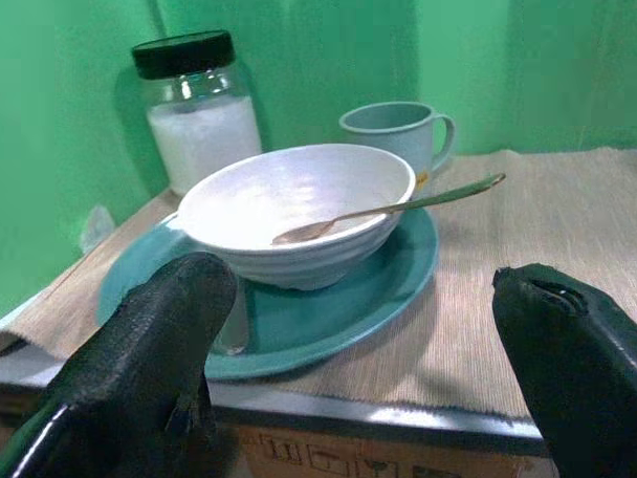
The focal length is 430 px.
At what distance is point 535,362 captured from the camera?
3.21 inches

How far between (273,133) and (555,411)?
1.559 feet

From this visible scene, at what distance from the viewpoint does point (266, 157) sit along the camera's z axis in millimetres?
343

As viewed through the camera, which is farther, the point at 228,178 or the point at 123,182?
the point at 123,182

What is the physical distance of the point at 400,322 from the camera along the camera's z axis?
0.259 m

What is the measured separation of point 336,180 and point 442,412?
19.0 centimetres

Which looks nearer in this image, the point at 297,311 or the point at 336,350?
the point at 336,350

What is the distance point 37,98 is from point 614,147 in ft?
1.793

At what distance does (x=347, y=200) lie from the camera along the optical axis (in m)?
0.333

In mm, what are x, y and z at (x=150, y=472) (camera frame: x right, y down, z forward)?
(-26, 36, 66)

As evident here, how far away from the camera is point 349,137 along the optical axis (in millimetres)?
364

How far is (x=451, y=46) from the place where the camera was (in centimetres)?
42.9

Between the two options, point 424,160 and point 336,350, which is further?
point 424,160

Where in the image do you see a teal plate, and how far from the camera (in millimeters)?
(333, 307), 273 millimeters

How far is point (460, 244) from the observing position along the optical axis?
1.059 feet

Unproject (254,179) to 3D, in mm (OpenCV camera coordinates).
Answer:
(-50, -46, 335)

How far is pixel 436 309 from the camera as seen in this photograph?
26.5cm

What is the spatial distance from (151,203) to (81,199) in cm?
8.1

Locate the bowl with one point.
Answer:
[297,207]
